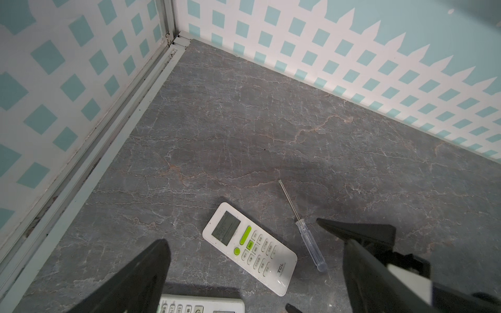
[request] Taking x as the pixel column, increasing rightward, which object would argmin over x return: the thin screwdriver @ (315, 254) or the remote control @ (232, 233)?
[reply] The remote control.
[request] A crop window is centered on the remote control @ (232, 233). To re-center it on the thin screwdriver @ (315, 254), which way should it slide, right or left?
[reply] Right.
